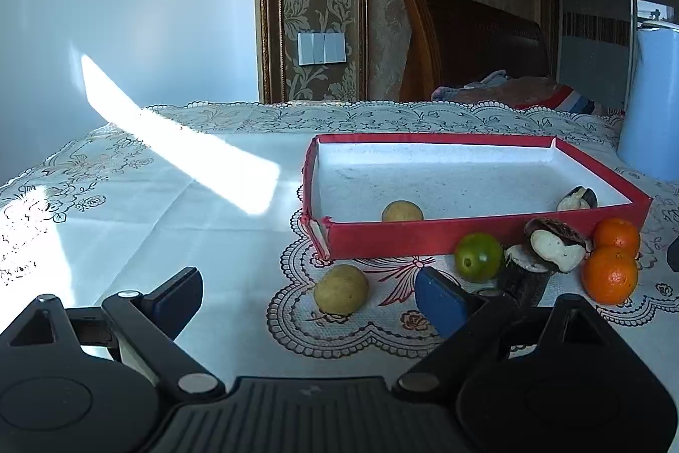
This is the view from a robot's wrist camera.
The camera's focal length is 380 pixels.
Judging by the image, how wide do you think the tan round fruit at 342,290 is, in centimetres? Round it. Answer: 3 centimetres
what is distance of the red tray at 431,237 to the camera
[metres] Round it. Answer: 0.24 metres
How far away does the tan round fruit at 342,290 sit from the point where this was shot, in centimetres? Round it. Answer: 20 centimetres
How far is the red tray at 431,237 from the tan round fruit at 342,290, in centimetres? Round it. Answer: 8 centimetres
